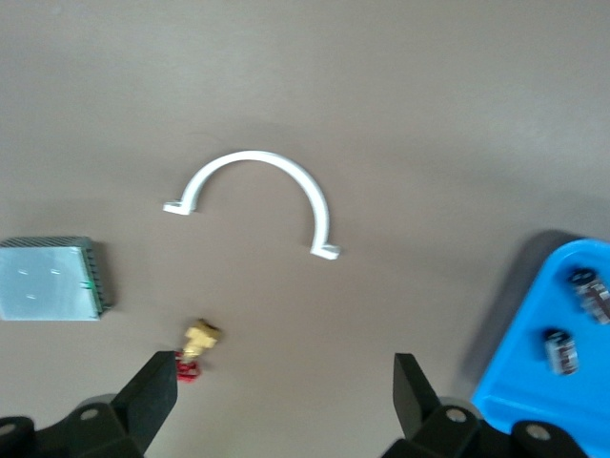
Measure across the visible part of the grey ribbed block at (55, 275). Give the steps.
Real size: about 10.3 cm
Edges: (55, 237), (55, 320)
Size in the image = 320 - 237 = 83 px
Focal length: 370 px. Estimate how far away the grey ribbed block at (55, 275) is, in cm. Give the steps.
Depth = focal length * real size / size in the image = 370 * 10.3 / 83 = 45.9 cm
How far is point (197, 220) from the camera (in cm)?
43.9
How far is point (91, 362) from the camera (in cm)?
52.0
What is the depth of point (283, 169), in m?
0.411
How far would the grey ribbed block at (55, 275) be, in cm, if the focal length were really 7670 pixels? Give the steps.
Depth = focal length * real size / size in the image = 7670 * 10.3 / 83 = 951.8 cm
